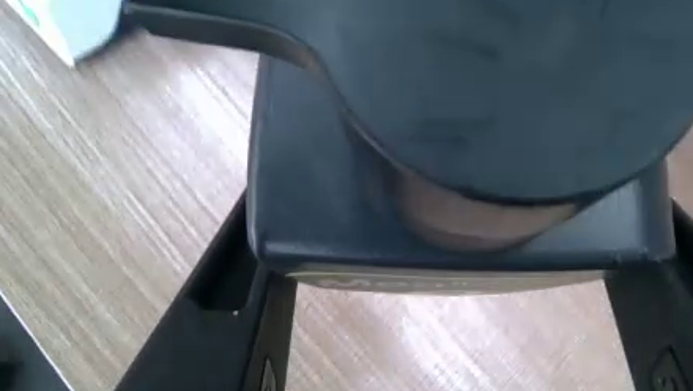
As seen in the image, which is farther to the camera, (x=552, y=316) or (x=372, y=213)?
(x=552, y=316)

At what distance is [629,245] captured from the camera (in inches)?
2.96

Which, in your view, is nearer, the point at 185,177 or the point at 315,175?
the point at 315,175

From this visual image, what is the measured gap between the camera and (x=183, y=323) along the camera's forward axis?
0.275ft

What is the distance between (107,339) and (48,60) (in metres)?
0.155

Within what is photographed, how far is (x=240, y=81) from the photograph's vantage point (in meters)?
0.299

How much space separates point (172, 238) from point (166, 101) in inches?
3.06

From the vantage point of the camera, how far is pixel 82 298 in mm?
252

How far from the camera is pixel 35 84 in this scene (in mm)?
287

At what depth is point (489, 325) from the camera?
26.2 centimetres

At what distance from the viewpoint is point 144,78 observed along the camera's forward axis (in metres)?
0.293

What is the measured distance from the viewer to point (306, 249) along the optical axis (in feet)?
0.251

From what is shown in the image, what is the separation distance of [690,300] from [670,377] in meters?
0.013

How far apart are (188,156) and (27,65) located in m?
0.100

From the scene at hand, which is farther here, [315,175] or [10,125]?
[10,125]

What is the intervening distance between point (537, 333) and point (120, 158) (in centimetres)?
23.4

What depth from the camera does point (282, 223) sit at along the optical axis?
7.7 cm

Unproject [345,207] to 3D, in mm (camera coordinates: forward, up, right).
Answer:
(76, -2, 0)

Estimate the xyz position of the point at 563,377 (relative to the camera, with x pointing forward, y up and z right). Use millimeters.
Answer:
(255, -93, 110)

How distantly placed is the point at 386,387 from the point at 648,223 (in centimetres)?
19.7

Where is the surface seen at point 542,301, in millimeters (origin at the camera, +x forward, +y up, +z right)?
(267, -56, 105)
